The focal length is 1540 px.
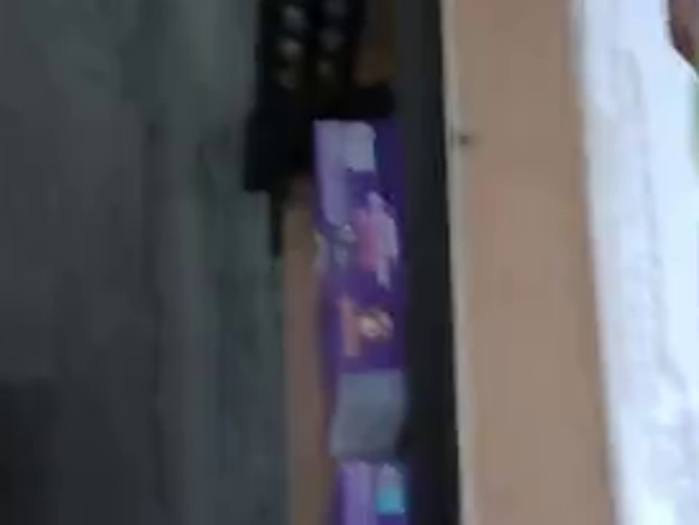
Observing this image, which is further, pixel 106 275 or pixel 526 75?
pixel 106 275

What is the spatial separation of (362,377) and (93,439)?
32.2 cm

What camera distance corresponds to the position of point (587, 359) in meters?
0.31

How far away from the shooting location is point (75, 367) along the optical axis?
42.18 inches

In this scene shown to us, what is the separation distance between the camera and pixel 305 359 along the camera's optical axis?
1.01 metres

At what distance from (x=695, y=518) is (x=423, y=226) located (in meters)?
0.13

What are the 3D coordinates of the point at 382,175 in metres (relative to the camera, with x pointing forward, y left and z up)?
(0.820, -0.018, 0.046)

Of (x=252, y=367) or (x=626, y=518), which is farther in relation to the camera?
(x=252, y=367)

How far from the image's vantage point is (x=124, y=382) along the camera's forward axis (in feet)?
3.51

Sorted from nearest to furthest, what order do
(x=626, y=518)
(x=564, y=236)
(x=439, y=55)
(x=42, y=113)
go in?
(x=626, y=518)
(x=564, y=236)
(x=439, y=55)
(x=42, y=113)

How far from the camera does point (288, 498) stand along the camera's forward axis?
1.05 meters

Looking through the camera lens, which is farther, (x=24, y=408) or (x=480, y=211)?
(x=24, y=408)

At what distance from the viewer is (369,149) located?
825mm

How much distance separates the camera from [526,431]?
0.30m

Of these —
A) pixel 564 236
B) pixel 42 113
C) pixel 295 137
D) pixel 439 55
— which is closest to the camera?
pixel 564 236

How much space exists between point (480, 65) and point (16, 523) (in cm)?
76.9

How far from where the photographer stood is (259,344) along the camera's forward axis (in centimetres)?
108.9

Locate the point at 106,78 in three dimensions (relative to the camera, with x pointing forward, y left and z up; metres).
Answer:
(1.154, 0.173, 0.131)

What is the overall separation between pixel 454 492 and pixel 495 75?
90 mm

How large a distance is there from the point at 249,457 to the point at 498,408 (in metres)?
0.77

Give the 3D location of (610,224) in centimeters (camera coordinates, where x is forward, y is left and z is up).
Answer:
(29.9, -5.1, 0.8)

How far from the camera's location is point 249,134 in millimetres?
1136

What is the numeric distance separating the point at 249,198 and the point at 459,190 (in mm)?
813
